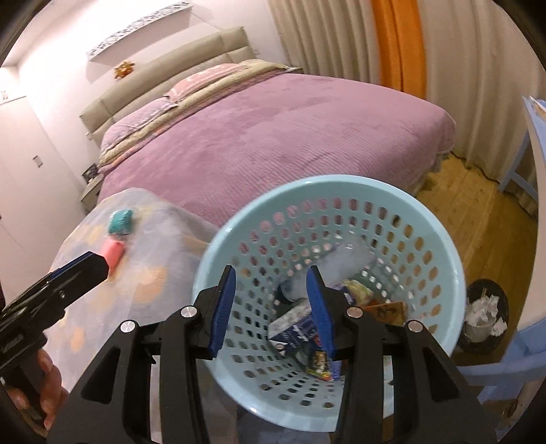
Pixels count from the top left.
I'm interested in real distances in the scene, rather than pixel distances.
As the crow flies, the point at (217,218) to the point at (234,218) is 28.4 centimetres.
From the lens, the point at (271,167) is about 58.6 centimetres away.
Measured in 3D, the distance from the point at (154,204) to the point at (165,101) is 148.6 centimetres.
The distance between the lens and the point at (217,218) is 51.3 centimetres.
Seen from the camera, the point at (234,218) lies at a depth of 24.5 centimetres.
